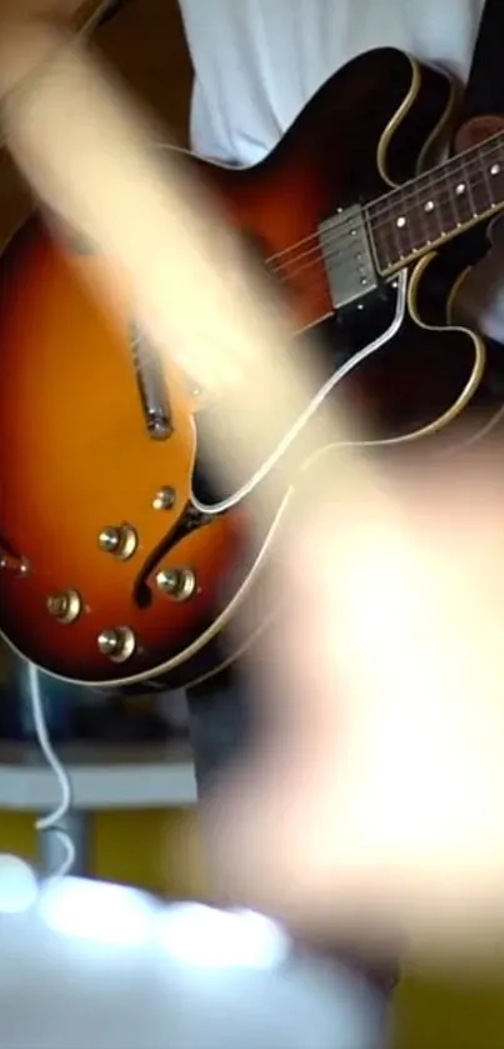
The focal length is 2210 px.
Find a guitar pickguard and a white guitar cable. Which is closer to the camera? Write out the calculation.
Guitar pickguard: at (333, 364), depth ≈ 145.6 cm
White guitar cable: at (60, 775), depth ≈ 178.6 cm
Compare the depths: 145.6 < 178.6
Answer: guitar pickguard
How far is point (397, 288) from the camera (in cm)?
142.6
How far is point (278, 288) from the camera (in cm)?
150.8
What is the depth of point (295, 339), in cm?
148.4
